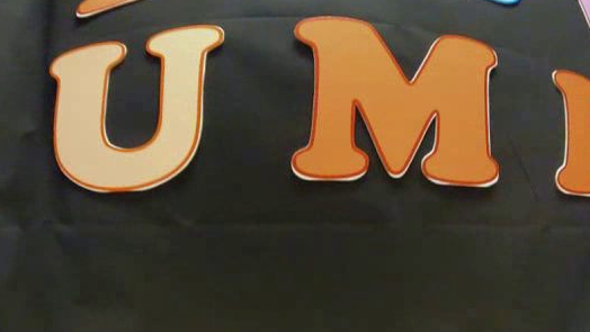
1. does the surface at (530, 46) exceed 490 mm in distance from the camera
yes
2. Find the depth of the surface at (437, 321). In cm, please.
54.8
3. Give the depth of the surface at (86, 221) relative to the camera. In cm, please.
49.5
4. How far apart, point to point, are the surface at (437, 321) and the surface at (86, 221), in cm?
62.9
